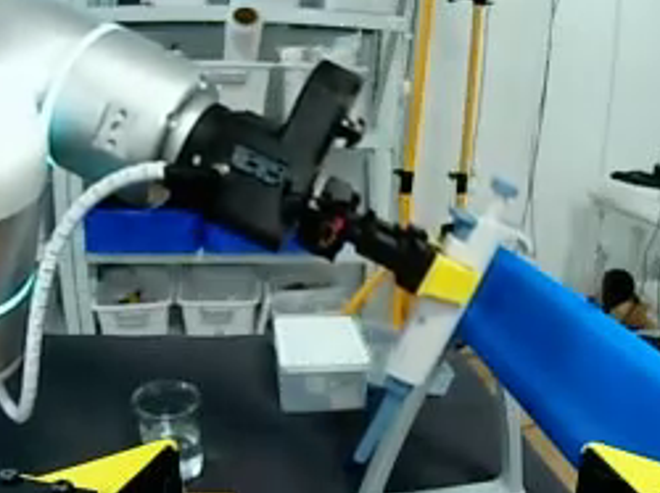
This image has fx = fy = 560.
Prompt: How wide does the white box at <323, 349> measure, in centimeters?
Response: 10 centimetres

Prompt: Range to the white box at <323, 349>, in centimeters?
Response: 65 centimetres

